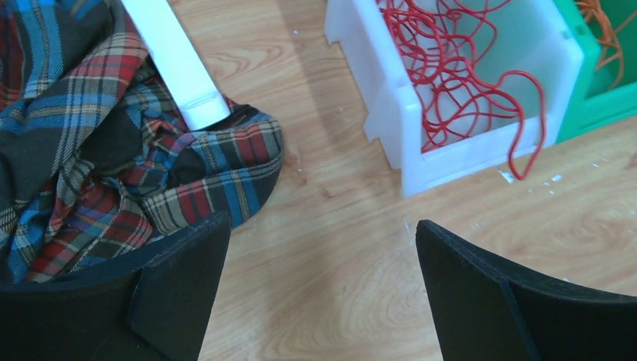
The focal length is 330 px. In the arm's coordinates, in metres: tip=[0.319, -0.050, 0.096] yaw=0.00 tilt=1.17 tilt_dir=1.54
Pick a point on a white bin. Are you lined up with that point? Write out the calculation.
White bin: at (406, 128)
Where the gripper would land if lowered vertically: (316, 244)
Error right in the image ≈ 0.046 m
Error up in the image ≈ 0.056 m
Image right, in the arm's axes = (cos(yaw), sin(yaw)) = (cos(0.00), sin(0.00)) = (1.000, 0.000)
Image up, in the arm's axes = (-sin(yaw), cos(yaw)) = (0.000, 1.000)
Move = error right × image right + error up × image up = 0.046 × (1.000, 0.000) + 0.056 × (0.000, 1.000) = (0.046, 0.056) m
New position = tip + move = (0.319, -0.050) + (0.046, 0.056) = (0.365, 0.006) m
Length of the move = √(0.046² + 0.056²) = 0.072 m
Lined up (within 0.02 m)? 0.072 ≥ 0.02, so no
